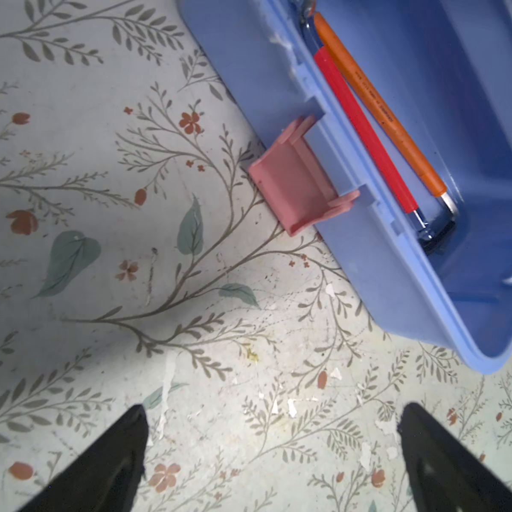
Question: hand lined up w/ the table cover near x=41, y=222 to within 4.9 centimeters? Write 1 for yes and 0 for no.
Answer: 0

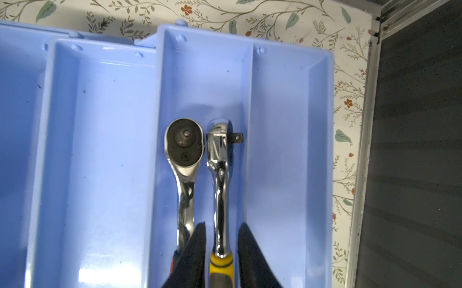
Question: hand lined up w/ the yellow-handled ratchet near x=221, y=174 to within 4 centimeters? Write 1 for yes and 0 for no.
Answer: 1

